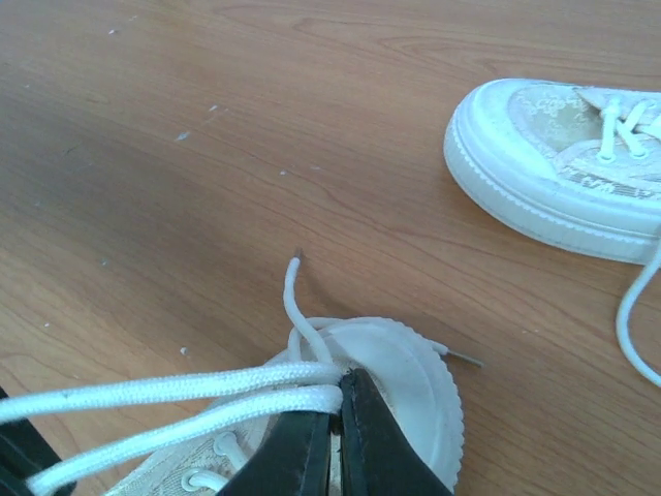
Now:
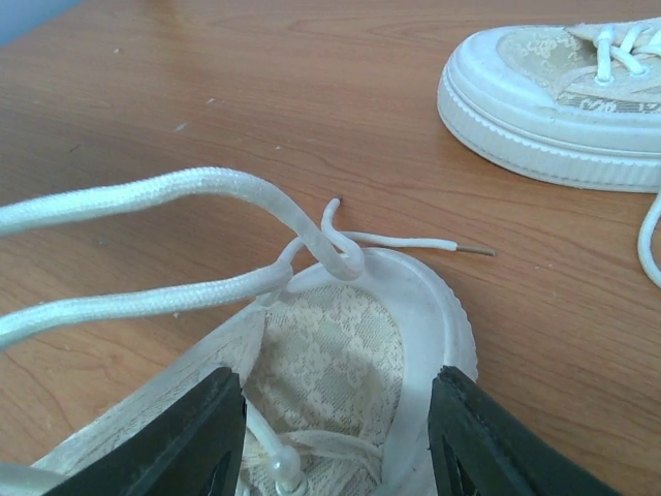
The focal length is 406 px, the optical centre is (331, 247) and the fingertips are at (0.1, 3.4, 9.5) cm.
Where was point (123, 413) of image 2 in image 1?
[146, 481]
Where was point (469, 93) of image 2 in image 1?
[476, 150]
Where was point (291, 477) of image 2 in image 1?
out of view
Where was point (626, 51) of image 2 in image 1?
[629, 128]
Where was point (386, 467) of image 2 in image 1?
out of view
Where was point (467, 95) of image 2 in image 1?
[474, 152]
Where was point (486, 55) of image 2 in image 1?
[498, 114]
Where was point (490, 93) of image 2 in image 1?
[497, 155]
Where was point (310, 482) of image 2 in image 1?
out of view
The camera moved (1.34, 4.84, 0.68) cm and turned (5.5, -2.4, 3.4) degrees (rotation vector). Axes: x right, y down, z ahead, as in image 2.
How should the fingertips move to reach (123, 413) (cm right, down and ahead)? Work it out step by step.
Match in image 1: (146, 481)
Lens distortion: small
Without the rotation = (146, 481) rotated by (-5.5, 2.4, -3.4) degrees = (171, 542)
Shift in y = 542 − 413 = 129 px
Pixels from centre = 542 − 247 = 295 px
Depth = (focal length × move down − pixels from centre × move ahead) / shift = (406 × 4.84 − 295 × 0.68) / 129 = (1965.04 − 200.6) / 129 = 1764.44 / 129 = 13.7 cm
Right of the camera = (x − centre x) × depth / focal length = (123 − 331) × 13.7 / 406 = -7.0 cm
Down from the camera = (y − centre y) × depth / focal length = (413 − 247) × 13.7 / 406 = 5.6 cm
From the fingertips = (right, down, depth) − fingertips = (-7.0, 5.6, 13.7) − (0.1, 3.4, 9.5) = (-7.1, 2.2, 4.2) cm
Between the fingers? no
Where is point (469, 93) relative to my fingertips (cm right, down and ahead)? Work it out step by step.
Match in image 1: (476, 150)
Lens distortion: small
Without the rotation = (476, 150) rotated by (-5.5, 2.4, -3.4) degrees = (488, 180)
Shift in y = 180 − 93 = 87 px
Pixels from centre = 180 − 247 = -67 px
Depth = (focal length × move down − pixels from centre × move ahead) / shift = (406 × 4.84 − (-67) × 0.68) / 87 = (1965.04 − (-45.56)) / 87 = 2010.6 / 87 = 23.1 cm
Right of the camera ≈ 8.0 cm
Down from the camera ≈ -8.9 cm
From the fingertips = (right, down, depth) − fingertips = (8.0, -8.9, 23.1) − (0.1, 3.4, 9.5) = (7.9, -12.3, 13.6) cm
Between the fingers? no
